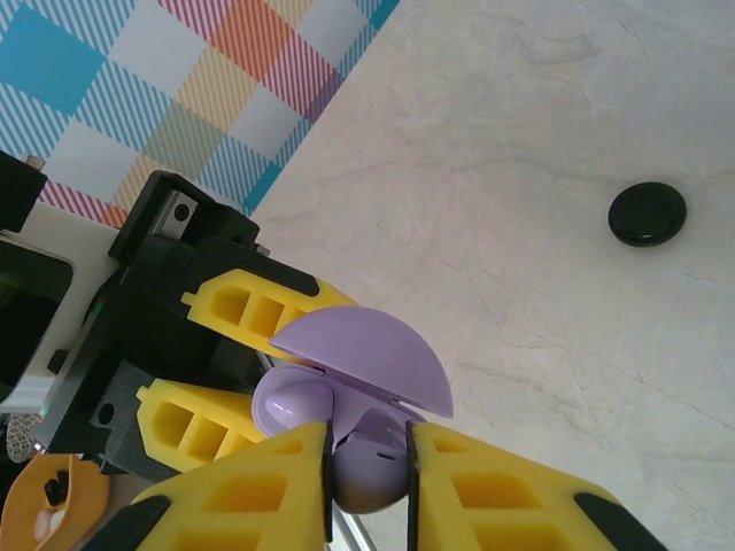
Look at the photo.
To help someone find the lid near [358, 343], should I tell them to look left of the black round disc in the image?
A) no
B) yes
B
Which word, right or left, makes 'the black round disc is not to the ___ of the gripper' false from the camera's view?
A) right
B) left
A
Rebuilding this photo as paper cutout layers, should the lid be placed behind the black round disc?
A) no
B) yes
A
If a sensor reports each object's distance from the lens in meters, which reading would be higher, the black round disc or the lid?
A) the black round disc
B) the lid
A
